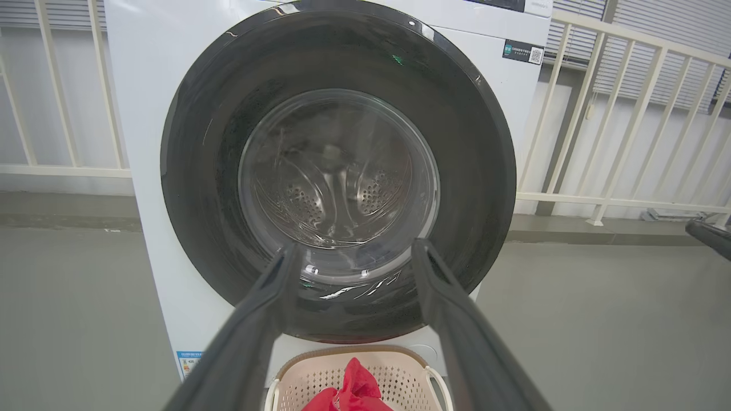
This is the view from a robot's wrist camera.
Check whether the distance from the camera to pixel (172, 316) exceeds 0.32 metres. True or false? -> True.
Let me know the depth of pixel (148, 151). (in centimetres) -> 38.7 centimetres.
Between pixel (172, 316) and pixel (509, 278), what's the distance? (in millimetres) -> 1218 millimetres.
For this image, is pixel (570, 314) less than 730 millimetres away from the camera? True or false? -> False.
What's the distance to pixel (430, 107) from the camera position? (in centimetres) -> 39.5 centimetres.
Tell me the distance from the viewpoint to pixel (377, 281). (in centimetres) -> 49.7 centimetres.
